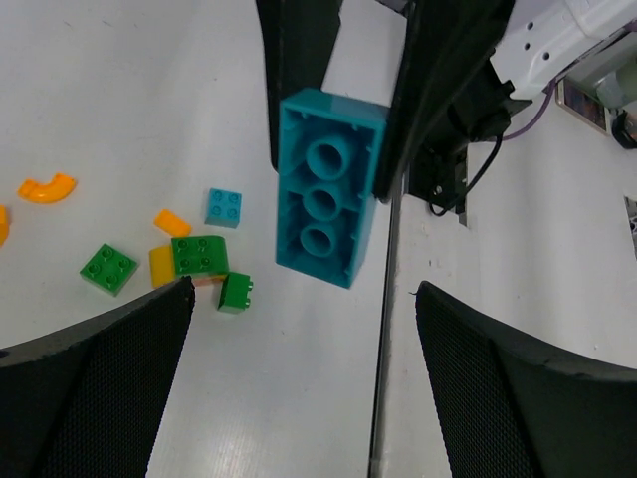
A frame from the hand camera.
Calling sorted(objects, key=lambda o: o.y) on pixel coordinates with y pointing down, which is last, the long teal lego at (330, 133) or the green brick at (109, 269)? the green brick
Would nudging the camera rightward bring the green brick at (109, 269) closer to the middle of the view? no
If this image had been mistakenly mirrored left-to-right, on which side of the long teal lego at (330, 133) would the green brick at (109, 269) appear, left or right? right
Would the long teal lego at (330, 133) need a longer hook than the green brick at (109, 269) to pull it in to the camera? no
